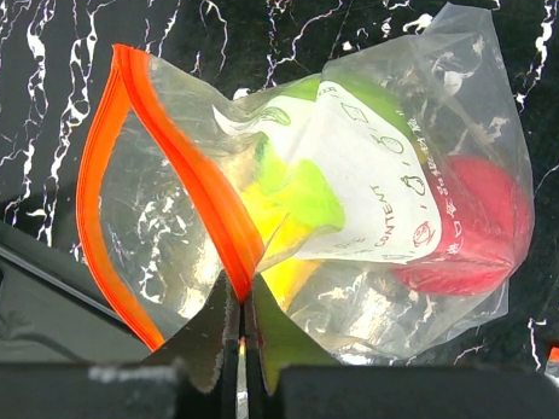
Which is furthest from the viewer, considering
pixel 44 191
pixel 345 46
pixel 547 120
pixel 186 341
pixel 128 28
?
pixel 44 191

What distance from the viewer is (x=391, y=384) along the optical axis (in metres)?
0.034

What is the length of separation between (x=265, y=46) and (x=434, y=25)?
0.410 feet

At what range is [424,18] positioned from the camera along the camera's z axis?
1.129 ft

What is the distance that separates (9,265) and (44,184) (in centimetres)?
9.4

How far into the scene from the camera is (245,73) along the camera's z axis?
1.250ft

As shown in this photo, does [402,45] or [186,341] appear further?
[402,45]

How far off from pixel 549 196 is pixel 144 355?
351mm

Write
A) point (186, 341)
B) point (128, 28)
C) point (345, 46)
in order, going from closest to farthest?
point (186, 341) → point (345, 46) → point (128, 28)

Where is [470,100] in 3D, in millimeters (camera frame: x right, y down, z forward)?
(131, -75, 334)

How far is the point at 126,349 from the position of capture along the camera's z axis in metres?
0.428

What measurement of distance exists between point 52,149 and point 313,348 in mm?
421

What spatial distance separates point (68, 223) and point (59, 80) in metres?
0.134

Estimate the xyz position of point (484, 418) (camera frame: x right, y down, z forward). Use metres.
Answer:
(0.014, 0.014, 0.033)

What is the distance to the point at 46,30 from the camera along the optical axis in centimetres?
42.7

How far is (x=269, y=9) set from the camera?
37.2cm

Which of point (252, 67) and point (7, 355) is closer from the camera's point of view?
point (252, 67)

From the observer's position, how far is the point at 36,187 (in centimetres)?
44.3

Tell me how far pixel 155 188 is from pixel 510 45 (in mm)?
292

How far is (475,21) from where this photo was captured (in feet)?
1.103

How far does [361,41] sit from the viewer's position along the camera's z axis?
0.356 m

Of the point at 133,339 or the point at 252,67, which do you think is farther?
the point at 133,339

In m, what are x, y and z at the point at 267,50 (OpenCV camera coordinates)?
(-0.010, -0.126, 0.375)
